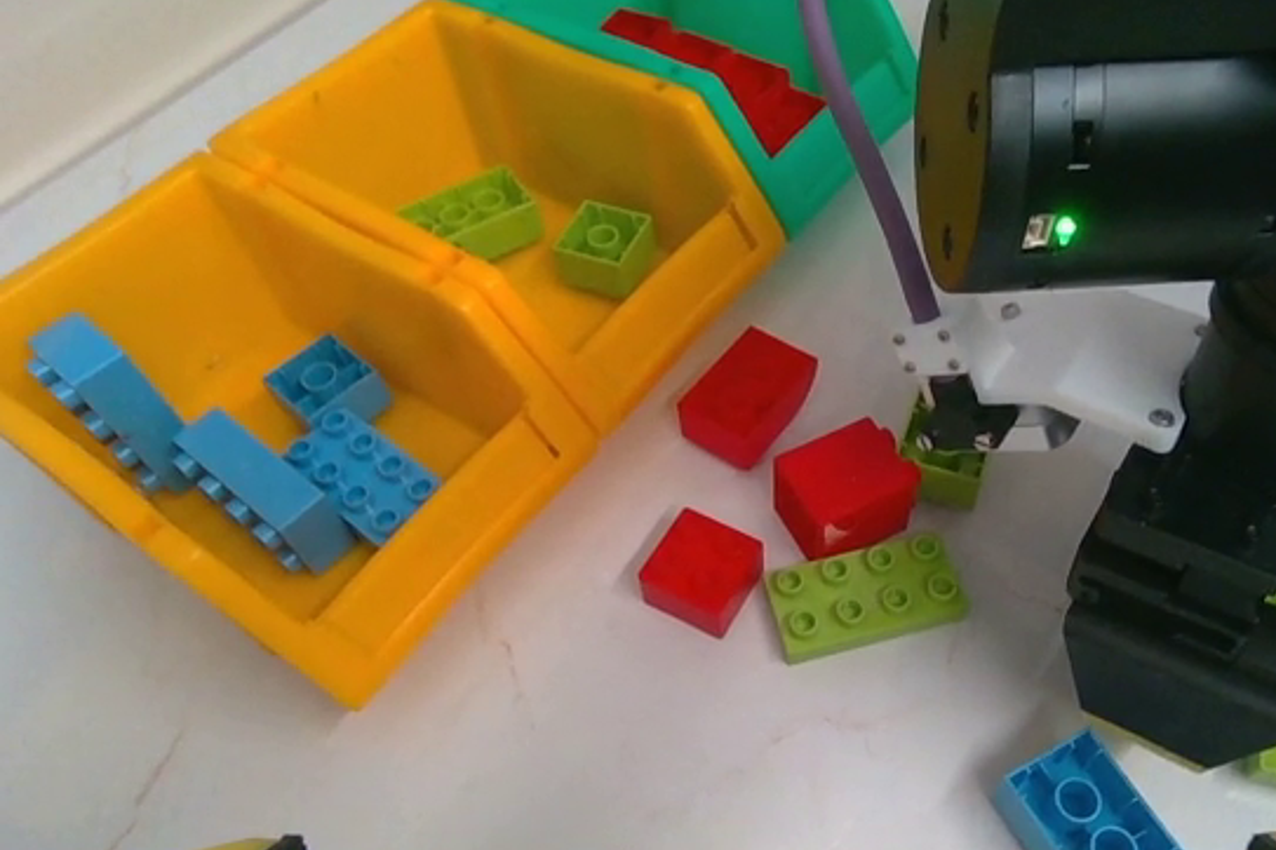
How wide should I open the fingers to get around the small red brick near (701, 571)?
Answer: Around 0.03 m.
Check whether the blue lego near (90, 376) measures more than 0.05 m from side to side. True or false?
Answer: False.
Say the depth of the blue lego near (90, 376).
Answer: Around 0.30 m.
